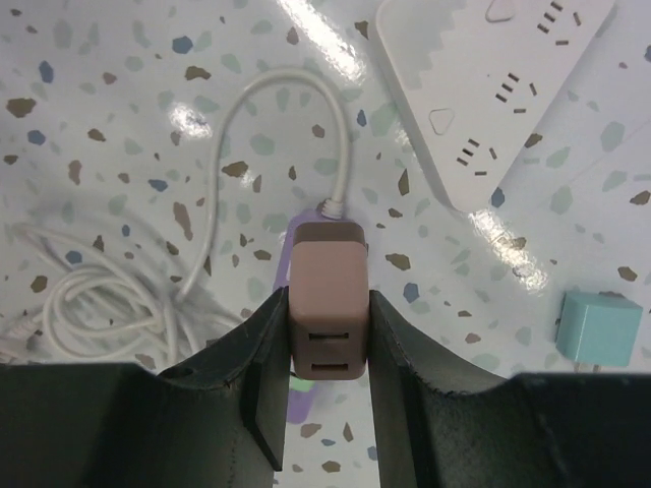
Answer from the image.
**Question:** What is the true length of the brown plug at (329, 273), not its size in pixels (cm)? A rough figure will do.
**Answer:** around 6 cm

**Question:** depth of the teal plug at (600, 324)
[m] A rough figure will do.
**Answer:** around 0.26 m

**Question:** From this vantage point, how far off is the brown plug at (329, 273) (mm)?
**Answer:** around 132 mm

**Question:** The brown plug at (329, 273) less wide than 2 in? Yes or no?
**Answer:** yes

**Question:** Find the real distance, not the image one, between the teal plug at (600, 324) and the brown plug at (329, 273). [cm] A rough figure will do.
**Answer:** around 22 cm

